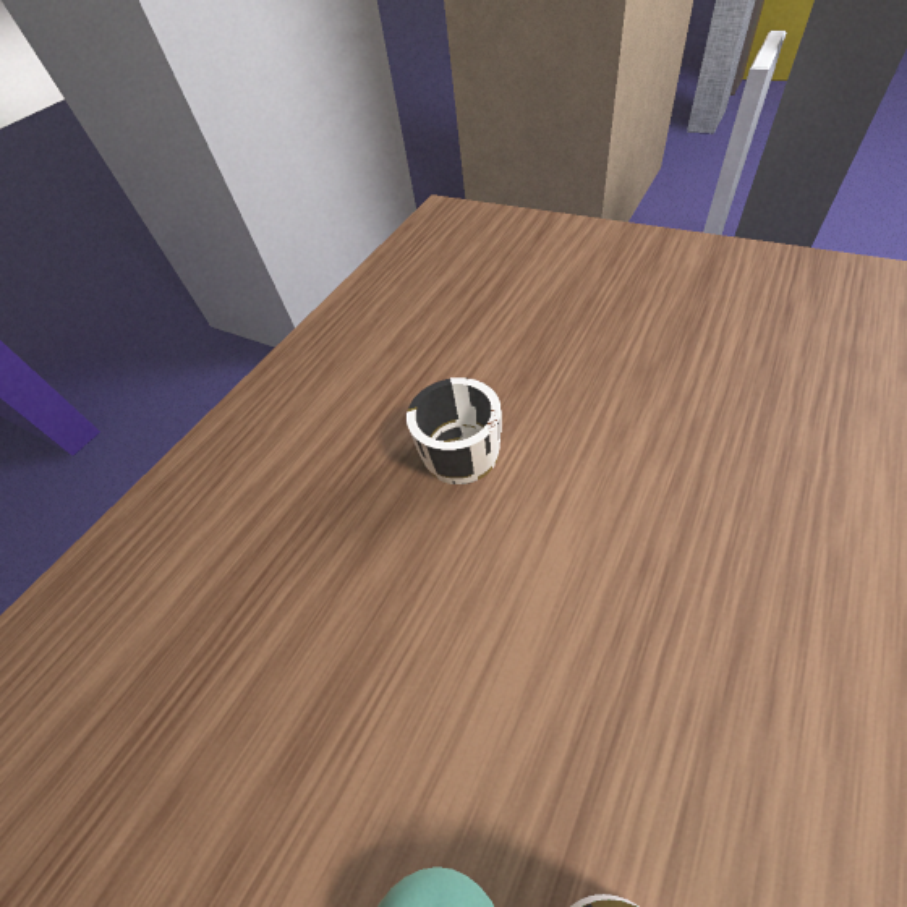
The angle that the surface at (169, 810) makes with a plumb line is 90°.
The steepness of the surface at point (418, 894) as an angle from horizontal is 51°.
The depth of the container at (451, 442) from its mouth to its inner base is 3 centimeters.
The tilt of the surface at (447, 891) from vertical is 33°.
